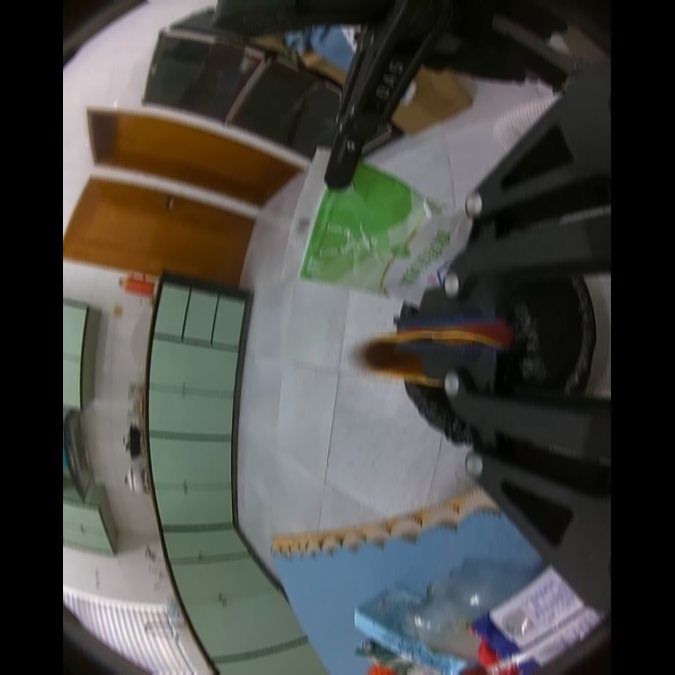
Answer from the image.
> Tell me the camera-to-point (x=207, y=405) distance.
Approximately 168 centimetres.
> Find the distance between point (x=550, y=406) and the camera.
I'd estimate 4 centimetres.
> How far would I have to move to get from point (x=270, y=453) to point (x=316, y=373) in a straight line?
My estimate is 64 centimetres.
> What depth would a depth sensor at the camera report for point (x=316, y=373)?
Looks like 112 centimetres.
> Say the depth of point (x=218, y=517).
It's about 164 centimetres away.
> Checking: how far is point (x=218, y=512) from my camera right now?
It's 165 centimetres away.
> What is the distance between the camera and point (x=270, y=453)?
Estimated at 136 centimetres.
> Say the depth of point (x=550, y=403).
4 centimetres.
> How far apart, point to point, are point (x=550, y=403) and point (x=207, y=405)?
~199 centimetres
